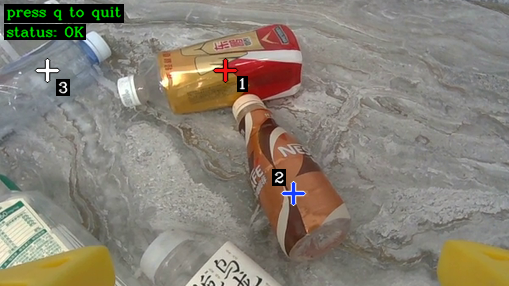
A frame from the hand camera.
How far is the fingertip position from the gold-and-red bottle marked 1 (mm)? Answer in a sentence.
I estimate 246 mm.
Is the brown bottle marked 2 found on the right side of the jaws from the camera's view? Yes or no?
yes
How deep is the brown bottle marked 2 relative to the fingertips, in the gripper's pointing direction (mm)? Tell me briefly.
Roughly 132 mm ahead of the tips.
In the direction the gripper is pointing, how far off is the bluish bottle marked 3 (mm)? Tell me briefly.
266 mm forward.
